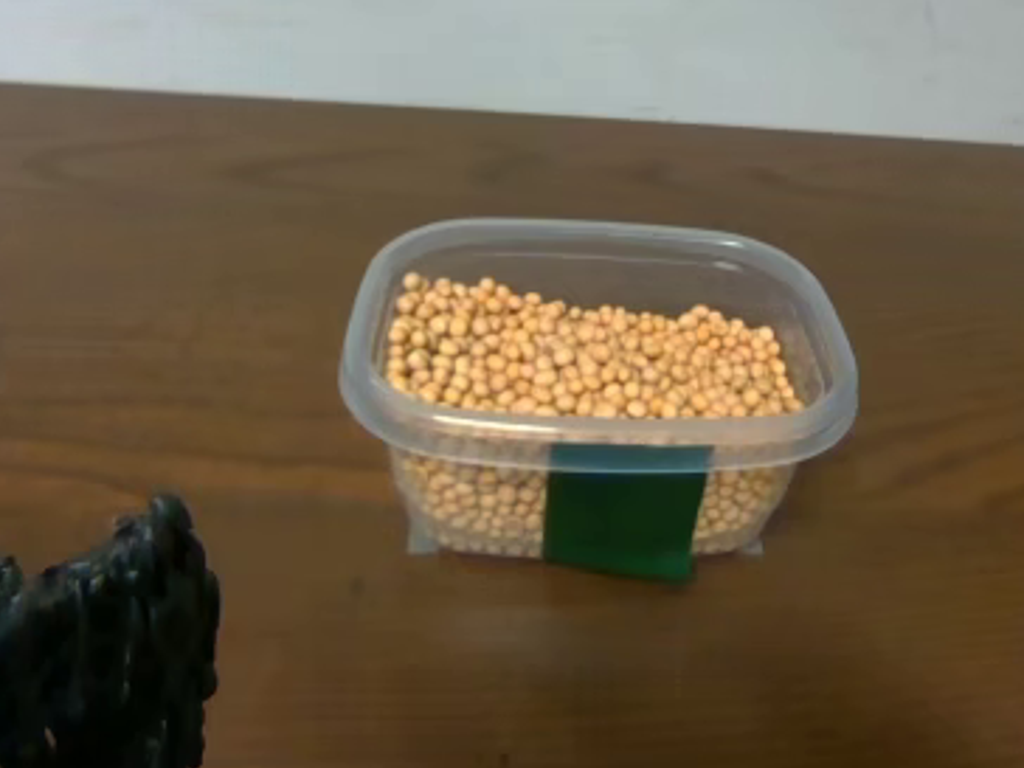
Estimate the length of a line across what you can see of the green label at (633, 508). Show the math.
Real span ≈ 4.5 cm
Edges: (550, 499), (695, 515)
Span in the image = sqrt((695 - 550)^2 + (515 - 499)^2) = 146 px
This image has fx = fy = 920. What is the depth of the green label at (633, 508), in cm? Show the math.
Distance = focal length * real span / span in the image = 920 * 4.5 / 146 = 28.4 cm
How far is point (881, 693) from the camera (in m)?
0.27
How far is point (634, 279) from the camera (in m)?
0.35
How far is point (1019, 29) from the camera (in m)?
0.62
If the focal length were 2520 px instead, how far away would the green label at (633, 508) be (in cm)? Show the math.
Distance = focal length * real span / span in the image = 2520 * 4.5 / 146 = 77.7 cm
